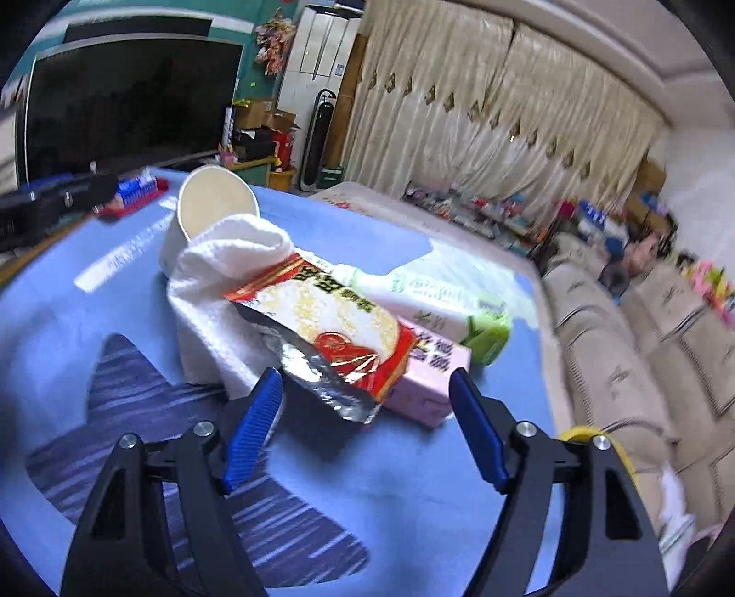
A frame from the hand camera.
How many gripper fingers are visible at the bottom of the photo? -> Two
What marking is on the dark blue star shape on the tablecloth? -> Thin, light streaky lines
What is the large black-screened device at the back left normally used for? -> It is normally used for watching shows and videos.
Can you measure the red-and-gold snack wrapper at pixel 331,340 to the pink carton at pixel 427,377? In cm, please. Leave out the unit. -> 6.6
